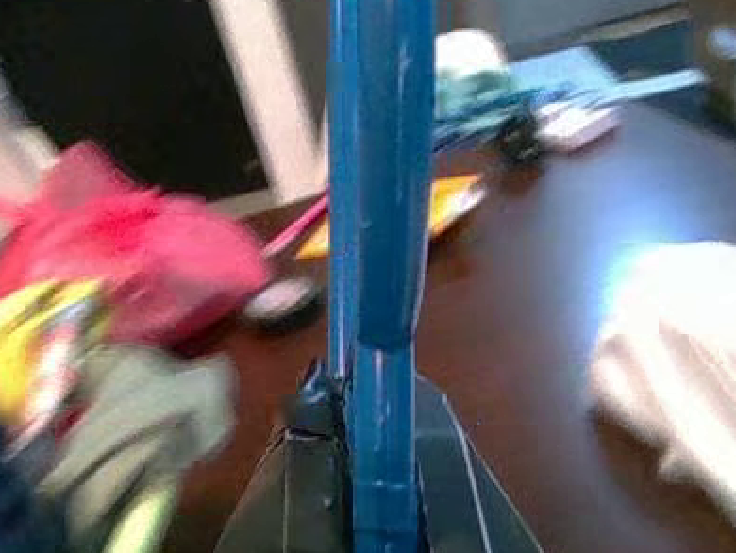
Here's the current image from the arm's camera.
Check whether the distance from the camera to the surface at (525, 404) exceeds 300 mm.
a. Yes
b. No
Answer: a
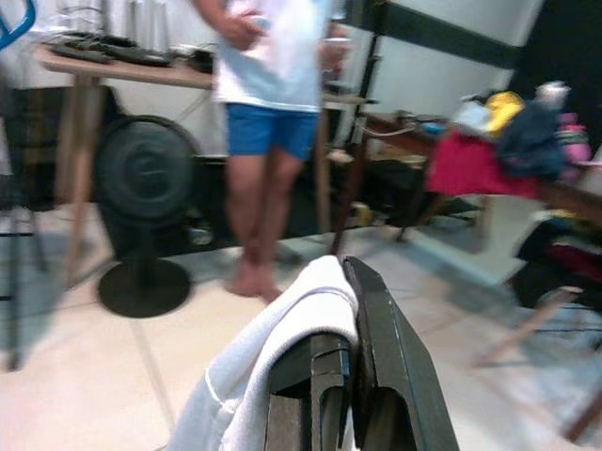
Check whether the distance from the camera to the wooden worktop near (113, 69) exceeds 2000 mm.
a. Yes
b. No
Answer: b
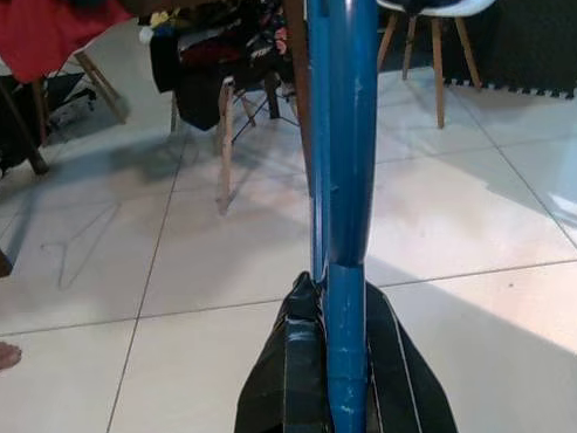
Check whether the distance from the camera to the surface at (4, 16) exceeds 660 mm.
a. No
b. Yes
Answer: b
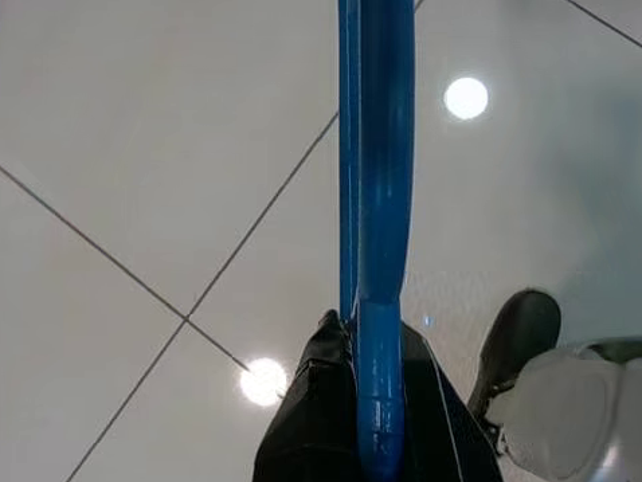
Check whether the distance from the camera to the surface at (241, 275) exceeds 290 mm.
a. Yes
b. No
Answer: a
